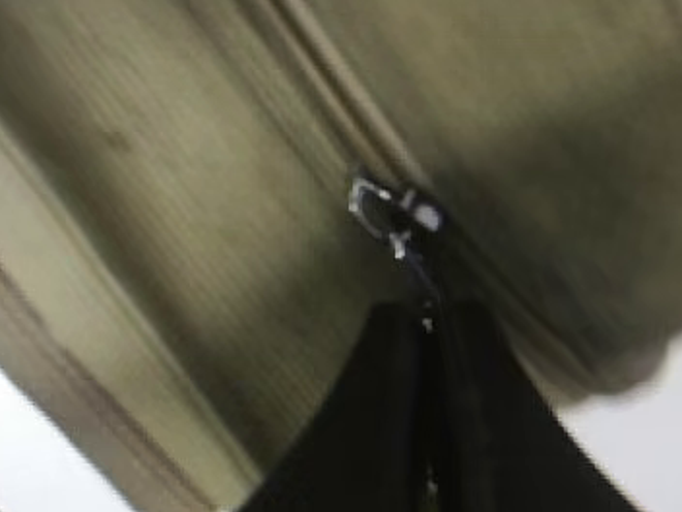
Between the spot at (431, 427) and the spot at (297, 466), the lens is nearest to the spot at (297, 466).
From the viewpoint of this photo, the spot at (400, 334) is 110 millimetres away.
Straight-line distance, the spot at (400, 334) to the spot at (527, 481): 32 millimetres.
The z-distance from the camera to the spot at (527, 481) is 81 millimetres.
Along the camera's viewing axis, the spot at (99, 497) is 280 millimetres out.
